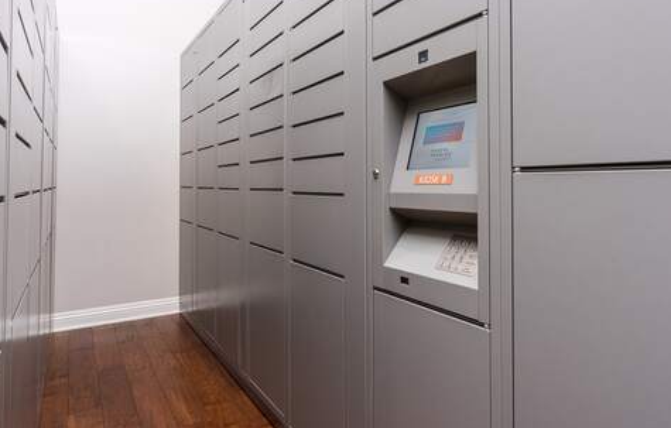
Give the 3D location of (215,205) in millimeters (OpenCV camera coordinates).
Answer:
(-785, -60, 3010)

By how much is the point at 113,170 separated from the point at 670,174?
3986mm

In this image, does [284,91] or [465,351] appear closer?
[465,351]

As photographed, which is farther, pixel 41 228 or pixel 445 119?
pixel 41 228

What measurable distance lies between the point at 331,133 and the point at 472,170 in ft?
2.18

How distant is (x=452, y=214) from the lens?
44.8 inches

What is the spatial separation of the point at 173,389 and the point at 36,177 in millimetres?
1310

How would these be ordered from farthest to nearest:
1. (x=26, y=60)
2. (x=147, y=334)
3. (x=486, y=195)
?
1. (x=147, y=334)
2. (x=26, y=60)
3. (x=486, y=195)

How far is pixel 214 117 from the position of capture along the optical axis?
3.03 metres

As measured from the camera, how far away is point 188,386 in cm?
258

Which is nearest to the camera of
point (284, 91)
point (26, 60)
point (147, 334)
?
point (26, 60)

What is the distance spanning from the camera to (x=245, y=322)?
2.46 m

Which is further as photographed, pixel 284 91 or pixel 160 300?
pixel 160 300

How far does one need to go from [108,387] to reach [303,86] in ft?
6.73

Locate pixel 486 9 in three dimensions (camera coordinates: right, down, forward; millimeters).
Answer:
(337, -455, 921)

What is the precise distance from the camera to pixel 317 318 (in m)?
1.69

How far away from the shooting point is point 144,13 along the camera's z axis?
3.88m

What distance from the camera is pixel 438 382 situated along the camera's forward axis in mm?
1091

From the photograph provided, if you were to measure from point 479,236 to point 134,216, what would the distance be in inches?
141

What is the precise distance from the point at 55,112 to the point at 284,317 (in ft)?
8.50

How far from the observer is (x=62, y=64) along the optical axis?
3609 millimetres

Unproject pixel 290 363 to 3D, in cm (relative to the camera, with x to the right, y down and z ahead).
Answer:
(-18, 64, 192)

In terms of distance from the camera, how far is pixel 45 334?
272 cm
